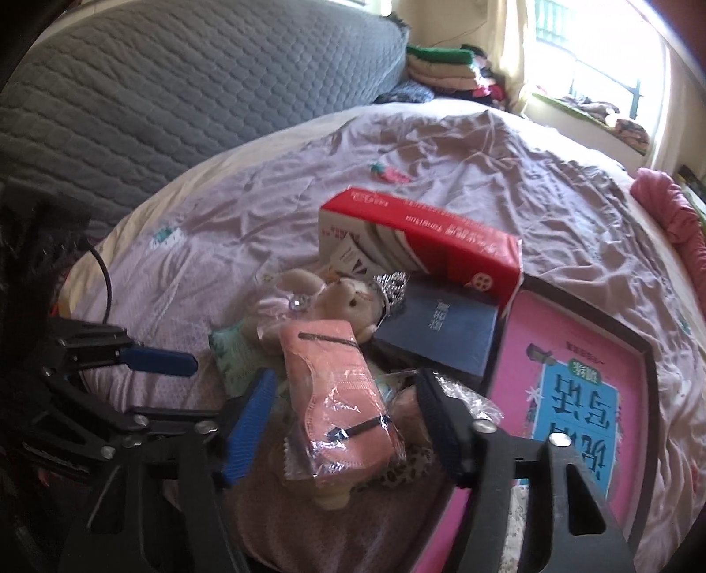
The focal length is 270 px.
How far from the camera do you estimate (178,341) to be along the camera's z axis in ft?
0.714

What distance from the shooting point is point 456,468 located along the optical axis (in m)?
0.063

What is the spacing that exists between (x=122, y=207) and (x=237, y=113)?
0.376 meters

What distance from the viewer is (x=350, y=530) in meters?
0.130

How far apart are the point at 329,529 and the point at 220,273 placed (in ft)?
0.861

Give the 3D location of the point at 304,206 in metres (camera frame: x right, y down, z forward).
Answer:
(-0.061, -0.134, 0.366)

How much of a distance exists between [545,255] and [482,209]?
0.401ft

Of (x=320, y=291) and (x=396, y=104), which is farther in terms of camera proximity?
(x=396, y=104)

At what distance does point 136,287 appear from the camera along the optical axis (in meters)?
0.266

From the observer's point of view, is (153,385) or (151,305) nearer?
(153,385)

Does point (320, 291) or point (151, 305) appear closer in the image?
point (320, 291)

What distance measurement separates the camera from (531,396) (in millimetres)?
179

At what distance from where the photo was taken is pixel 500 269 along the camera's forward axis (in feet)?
0.578

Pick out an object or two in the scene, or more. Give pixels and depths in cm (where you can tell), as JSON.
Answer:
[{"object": "grey headboard", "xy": [176, 88]}, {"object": "dark blue book", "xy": [441, 331], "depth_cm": 16.6}, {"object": "framed pink board", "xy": [573, 396], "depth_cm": 17.2}]

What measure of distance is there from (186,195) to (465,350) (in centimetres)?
49.0

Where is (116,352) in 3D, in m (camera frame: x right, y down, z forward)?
(-0.156, 0.034, 0.132)

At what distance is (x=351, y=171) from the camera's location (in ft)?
1.420

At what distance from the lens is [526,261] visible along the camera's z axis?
0.959ft
